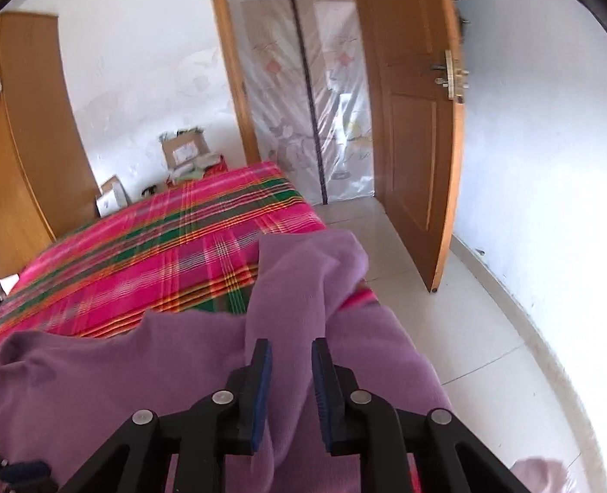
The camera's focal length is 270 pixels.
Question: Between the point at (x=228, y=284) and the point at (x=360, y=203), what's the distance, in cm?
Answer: 172.7

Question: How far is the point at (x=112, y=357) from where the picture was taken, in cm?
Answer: 18.0

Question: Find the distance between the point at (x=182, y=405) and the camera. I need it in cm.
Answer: 14.9

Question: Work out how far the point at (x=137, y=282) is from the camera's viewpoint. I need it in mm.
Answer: 286

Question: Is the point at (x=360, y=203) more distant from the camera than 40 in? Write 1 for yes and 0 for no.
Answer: 1

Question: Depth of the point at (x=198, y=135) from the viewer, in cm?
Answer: 120.6

